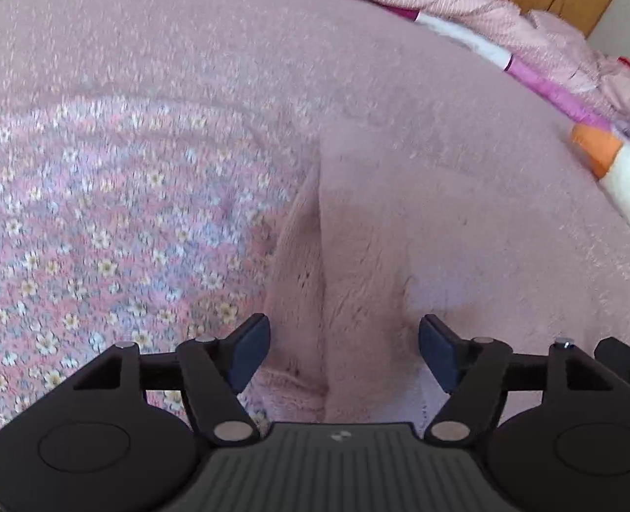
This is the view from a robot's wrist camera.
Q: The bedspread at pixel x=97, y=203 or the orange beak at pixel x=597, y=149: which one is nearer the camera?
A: The bedspread.
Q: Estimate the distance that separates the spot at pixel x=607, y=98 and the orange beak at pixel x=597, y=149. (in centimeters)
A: 62.6 cm.
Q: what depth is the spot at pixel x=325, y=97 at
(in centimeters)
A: 36.6 cm.
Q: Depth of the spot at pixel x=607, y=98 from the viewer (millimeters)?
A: 841 mm.
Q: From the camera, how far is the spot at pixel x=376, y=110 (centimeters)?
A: 38.8 cm.
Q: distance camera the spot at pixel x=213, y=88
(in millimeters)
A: 312 mm.
